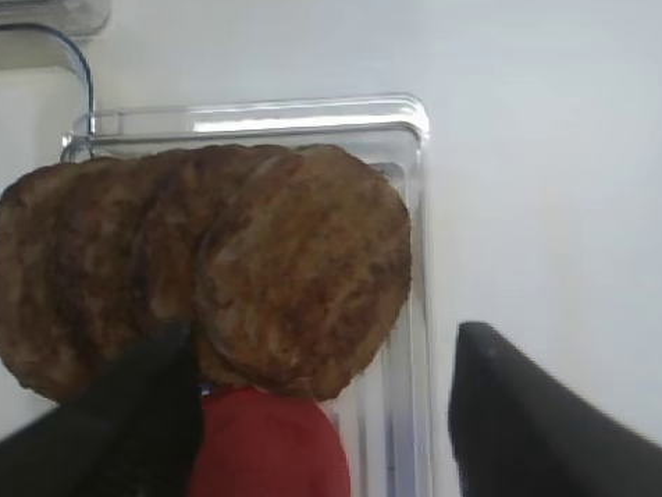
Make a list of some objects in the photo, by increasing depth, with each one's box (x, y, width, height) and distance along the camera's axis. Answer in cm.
1. brown sausage patty: [51, 152, 131, 209]; 22.2 cm
2. brown sausage patty: [131, 145, 158, 241]; 22.4 cm
3. brown sausage patty: [196, 146, 214, 254]; 24.4 cm

